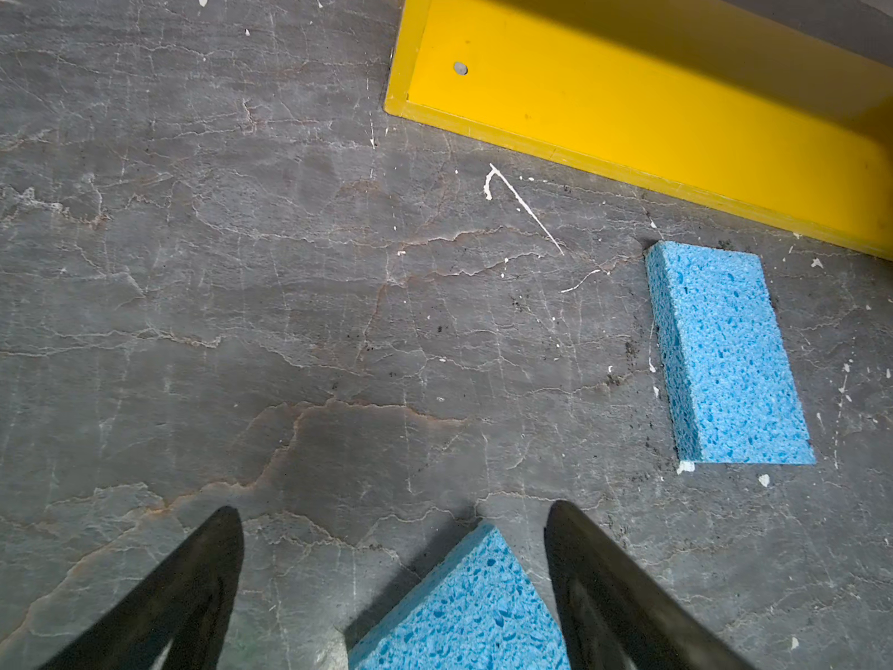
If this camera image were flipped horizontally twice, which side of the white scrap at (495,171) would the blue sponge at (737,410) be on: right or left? right
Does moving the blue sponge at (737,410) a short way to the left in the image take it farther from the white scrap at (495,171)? no
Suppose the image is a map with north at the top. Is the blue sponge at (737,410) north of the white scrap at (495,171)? no
